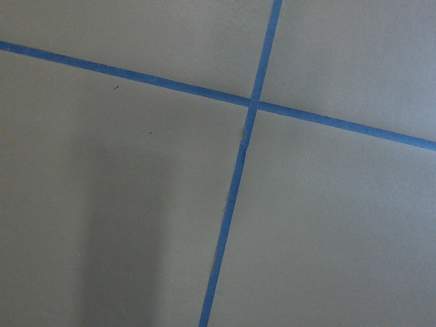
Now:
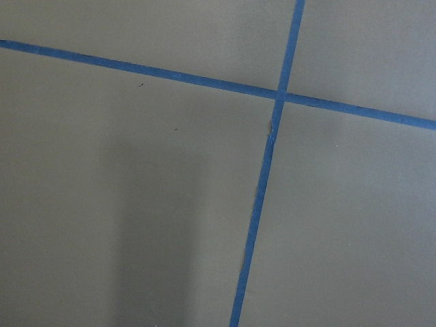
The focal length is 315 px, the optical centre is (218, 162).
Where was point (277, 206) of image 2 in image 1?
[248, 210]
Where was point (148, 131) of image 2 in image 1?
[123, 134]
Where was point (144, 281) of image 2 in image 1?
[115, 283]
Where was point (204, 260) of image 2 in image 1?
[175, 262]
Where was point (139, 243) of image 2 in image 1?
[111, 245]
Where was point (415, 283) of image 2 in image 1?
[374, 284]
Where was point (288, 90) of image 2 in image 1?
[261, 99]
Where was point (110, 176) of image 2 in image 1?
[82, 177]
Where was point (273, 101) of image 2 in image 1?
[246, 108]
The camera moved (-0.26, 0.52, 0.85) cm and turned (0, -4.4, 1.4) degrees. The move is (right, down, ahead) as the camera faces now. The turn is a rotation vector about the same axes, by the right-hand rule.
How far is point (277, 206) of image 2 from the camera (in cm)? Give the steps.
In image 1: (248, 210)
Lens distortion: small
Without the rotation = (248, 210) rotated by (0, 4.4, -1.4) degrees = (274, 209)
Disparity in x = 274 - 277 = -3 px, too small to triangulate
Depth ≈ 36.0 cm
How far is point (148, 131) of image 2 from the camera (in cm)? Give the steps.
In image 1: (123, 134)
Lens distortion: small
Without the rotation = (123, 134) rotated by (0, 4.4, -1.4) degrees = (148, 137)
Disparity in y = 137 - 131 = 6 px, too small to triangulate
Depth ≈ 36.5 cm
